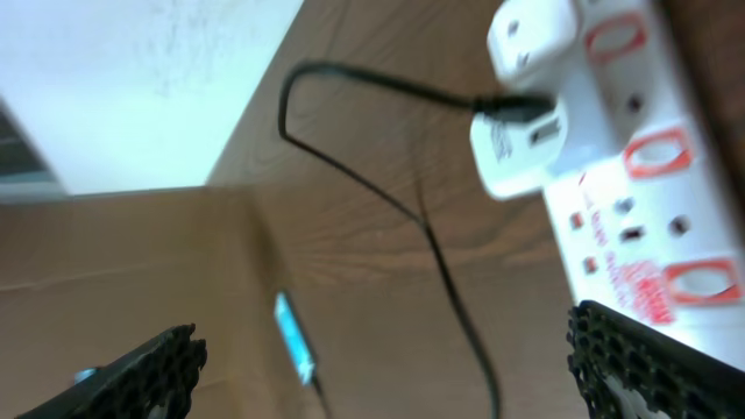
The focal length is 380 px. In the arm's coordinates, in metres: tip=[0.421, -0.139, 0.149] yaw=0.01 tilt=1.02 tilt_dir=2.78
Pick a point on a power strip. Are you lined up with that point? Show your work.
Power strip: pixel (622, 168)
Going straight down, the gripper lands at: (620, 268)
Error right in the image ≈ -0.003 m
Error up in the image ≈ 0.045 m
Image right, in the arm's axes = (cos(yaw), sin(yaw)) = (cos(0.01), sin(0.01)) = (1.000, 0.010)
Image up, in the arm's axes = (-sin(yaw), cos(yaw)) = (-0.010, 1.000)
Move = error right × image right + error up × image up = -0.003 × (1.000, 0.010) + 0.045 × (-0.010, 1.000) = (-0.003, 0.045) m
Goal = tip + move = (0.421, -0.139) + (-0.003, 0.045) = (0.418, -0.094) m
Distance to move = √((-0.003)² + 0.045²) = 0.045 m
Lined up (within 0.02 m)? 0.045 ≥ 0.02, so no
